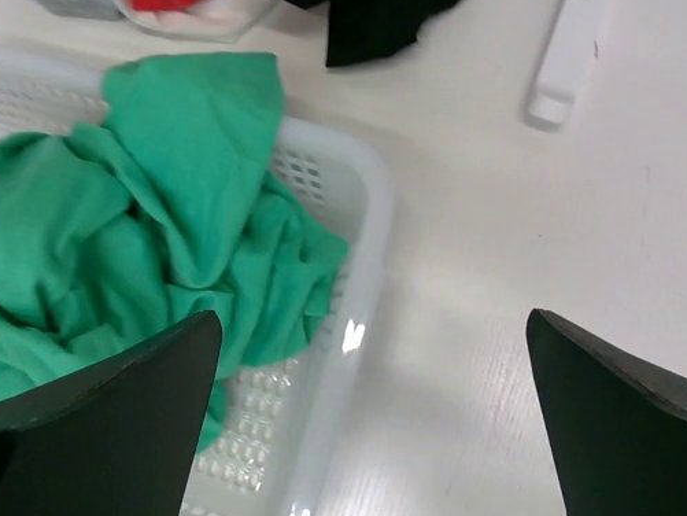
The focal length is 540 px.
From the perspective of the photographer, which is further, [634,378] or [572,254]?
[572,254]

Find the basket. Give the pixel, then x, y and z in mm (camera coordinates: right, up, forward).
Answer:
(353, 271), at (5, -7, 267)

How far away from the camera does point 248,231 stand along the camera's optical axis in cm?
30.7

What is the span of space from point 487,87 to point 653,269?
172 mm

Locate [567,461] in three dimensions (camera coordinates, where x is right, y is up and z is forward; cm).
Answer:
(5.1, -4.6, 11.8)

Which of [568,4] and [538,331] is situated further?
[568,4]

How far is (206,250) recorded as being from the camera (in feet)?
0.98

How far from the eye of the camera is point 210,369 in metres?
0.15

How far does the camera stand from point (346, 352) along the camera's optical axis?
26.0cm

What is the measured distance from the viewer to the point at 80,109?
13.67 inches

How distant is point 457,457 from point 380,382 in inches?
2.72

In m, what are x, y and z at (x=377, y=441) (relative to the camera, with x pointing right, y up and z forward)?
(0.023, -0.120, 0.350)

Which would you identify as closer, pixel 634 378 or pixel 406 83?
pixel 634 378

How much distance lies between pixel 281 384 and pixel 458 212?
16.9 centimetres

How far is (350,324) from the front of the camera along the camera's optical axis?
261 mm

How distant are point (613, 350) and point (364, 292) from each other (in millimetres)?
161

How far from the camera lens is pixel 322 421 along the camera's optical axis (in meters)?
0.26

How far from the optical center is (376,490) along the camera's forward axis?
1.129 ft
